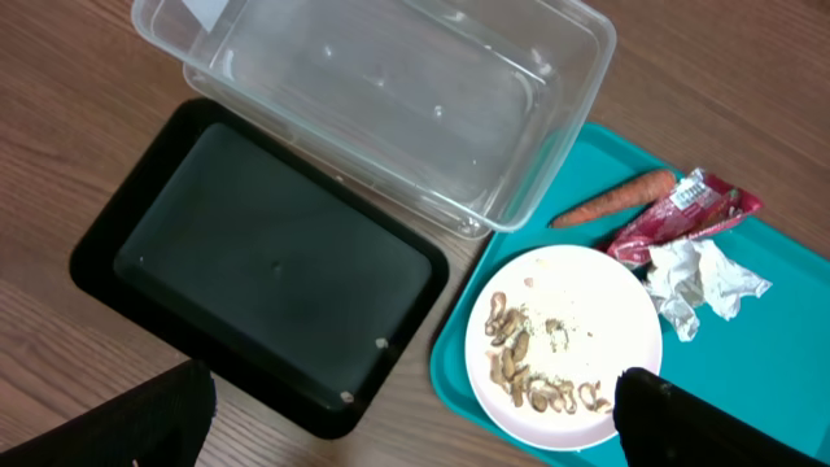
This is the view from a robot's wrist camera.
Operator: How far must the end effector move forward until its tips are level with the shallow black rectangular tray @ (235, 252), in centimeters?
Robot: 26.3 cm or so.
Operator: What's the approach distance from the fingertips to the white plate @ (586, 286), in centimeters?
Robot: I'd say 26.8 cm.
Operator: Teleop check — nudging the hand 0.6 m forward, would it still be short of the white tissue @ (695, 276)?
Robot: No.
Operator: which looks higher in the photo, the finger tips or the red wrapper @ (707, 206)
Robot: In the photo, the red wrapper @ (707, 206) appears higher than the finger tips.
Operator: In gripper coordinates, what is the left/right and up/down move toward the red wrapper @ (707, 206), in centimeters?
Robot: The sideways and vertical offset from the gripper's axis to the red wrapper @ (707, 206) is 27.7 cm right and 7.9 cm down.
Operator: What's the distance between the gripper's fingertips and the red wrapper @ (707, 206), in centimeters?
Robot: It measures 41.5 cm.
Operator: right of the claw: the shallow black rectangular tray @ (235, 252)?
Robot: No.
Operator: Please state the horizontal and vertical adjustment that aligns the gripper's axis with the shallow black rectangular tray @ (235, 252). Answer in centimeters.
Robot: Shift 16.3 cm left and 11.0 cm down.
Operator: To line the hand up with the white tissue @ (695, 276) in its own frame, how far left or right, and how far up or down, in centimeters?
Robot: It's 25.4 cm right and 12.9 cm down in the gripper's frame.
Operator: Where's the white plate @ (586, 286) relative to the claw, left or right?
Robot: Hmm, right.
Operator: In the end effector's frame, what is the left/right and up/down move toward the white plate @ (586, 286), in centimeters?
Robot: The sideways and vertical offset from the gripper's axis to the white plate @ (586, 286) is 16.3 cm right and 14.8 cm down.
